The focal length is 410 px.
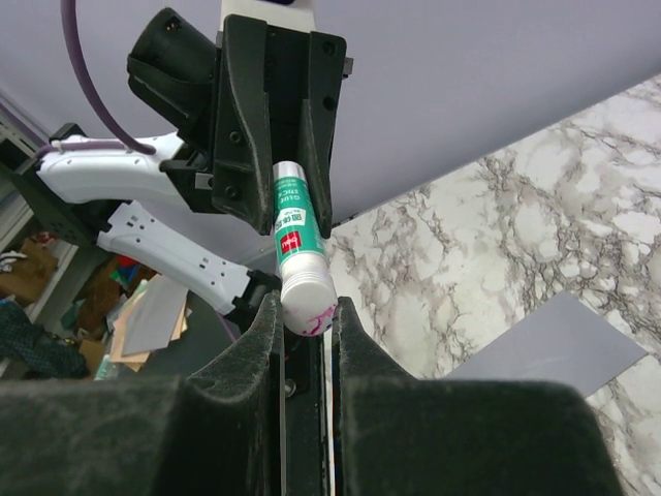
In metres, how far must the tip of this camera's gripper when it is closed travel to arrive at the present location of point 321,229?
0.037

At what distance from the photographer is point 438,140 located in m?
0.755

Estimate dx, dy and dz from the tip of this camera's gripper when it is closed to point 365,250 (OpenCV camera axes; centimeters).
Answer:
(6.3, -2.0, 58.5)

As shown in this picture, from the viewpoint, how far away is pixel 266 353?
0.090m

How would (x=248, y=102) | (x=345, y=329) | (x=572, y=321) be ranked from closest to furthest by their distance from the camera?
(x=345, y=329), (x=248, y=102), (x=572, y=321)

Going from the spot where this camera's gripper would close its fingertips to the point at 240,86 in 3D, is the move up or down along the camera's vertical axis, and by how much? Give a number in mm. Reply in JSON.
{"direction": "up", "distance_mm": 101}

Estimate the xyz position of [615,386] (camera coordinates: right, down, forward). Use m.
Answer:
(0.284, 0.137, 0.403)

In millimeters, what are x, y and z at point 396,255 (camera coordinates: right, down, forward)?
(105, 8, 685)

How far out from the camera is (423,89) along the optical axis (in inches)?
27.20

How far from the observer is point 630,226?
0.503 m

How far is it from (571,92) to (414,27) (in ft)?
1.025

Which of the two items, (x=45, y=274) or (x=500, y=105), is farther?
(x=45, y=274)

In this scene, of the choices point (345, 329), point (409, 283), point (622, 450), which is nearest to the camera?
point (345, 329)

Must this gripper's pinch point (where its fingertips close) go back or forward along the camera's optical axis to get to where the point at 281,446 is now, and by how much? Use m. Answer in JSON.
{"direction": "back", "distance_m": 0.069}

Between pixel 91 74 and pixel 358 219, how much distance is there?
515 millimetres

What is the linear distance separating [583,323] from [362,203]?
0.485m

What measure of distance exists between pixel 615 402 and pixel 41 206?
0.648 meters

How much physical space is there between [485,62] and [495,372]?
0.498 metres

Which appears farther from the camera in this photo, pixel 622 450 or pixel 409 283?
pixel 409 283

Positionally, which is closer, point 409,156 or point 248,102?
point 248,102

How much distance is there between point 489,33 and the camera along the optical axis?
2.088ft

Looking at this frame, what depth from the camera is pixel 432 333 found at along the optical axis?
552 millimetres

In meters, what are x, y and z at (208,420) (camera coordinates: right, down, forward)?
(-0.014, 0.019, 0.046)

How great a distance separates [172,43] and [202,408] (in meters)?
0.295

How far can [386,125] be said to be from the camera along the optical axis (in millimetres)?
734

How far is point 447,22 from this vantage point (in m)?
0.622

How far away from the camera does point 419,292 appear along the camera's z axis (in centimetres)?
60.7
